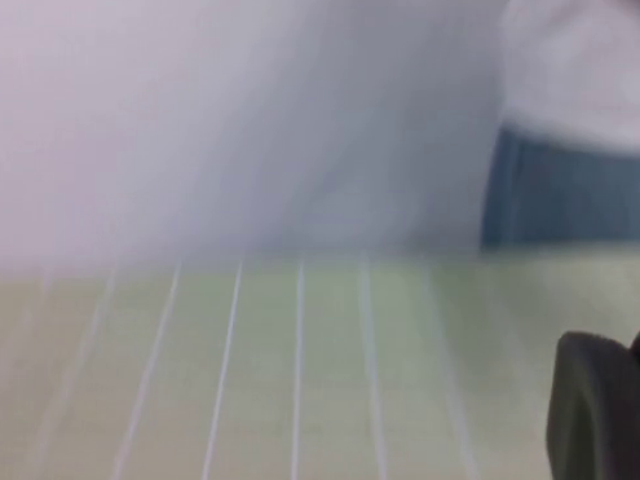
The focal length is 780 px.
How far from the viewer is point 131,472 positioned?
0.436 m

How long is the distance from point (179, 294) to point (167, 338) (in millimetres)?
52

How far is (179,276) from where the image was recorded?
23.67 inches

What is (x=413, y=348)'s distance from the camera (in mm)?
497

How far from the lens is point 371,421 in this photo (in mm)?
449

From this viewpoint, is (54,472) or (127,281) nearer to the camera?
(54,472)

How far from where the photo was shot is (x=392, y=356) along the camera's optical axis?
493mm

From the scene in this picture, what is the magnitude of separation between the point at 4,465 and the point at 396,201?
32.9cm

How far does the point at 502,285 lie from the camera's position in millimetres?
539

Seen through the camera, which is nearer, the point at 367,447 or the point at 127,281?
the point at 367,447

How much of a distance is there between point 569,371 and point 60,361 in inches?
18.84

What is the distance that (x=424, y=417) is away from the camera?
444 millimetres

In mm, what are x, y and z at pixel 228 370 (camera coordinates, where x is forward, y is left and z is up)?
(501, 59, -84)

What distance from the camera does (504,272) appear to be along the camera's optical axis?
1.807 ft

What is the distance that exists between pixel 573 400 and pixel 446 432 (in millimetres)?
351

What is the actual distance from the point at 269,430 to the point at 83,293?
222 mm

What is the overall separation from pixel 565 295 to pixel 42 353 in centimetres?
35.6

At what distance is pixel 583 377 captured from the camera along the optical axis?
0.096 m

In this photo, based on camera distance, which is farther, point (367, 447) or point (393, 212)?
point (393, 212)

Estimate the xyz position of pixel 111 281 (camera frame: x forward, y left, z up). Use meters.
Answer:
(0.608, 0.162, -0.032)

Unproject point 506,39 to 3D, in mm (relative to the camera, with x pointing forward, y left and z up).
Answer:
(540, -129, 139)
